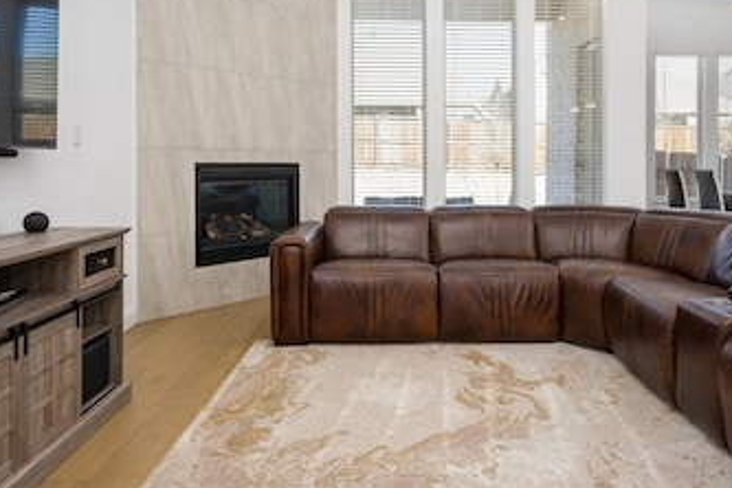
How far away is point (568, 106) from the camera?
534cm

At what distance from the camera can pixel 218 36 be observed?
4.34m

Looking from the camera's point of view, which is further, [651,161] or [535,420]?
[651,161]

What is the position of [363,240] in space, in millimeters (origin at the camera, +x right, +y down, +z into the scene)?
(2, -48, 4014)

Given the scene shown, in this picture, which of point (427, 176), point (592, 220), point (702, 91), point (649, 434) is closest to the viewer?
point (649, 434)

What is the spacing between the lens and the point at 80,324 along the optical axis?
7.93 ft

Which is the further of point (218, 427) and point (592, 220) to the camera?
point (592, 220)

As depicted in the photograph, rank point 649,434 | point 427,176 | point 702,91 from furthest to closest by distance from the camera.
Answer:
point 702,91, point 427,176, point 649,434

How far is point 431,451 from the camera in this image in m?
2.24

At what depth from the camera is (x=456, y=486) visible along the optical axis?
2007 mm

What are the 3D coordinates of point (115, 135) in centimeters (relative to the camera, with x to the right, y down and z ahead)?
(-160, -73, 375)

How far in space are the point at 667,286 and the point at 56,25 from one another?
3332mm

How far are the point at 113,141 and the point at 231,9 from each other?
4.85ft

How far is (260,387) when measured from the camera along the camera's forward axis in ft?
9.60

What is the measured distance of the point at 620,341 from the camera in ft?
9.96

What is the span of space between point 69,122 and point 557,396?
2.96 meters

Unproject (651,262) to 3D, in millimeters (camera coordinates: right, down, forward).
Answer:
(1916, 110, 3689)

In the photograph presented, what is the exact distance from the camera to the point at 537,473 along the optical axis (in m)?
2.06

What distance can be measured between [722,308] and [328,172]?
144 inches

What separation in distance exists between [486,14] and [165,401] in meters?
4.35

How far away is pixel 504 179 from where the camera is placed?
5474 mm

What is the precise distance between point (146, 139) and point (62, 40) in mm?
991

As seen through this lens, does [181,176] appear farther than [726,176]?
No
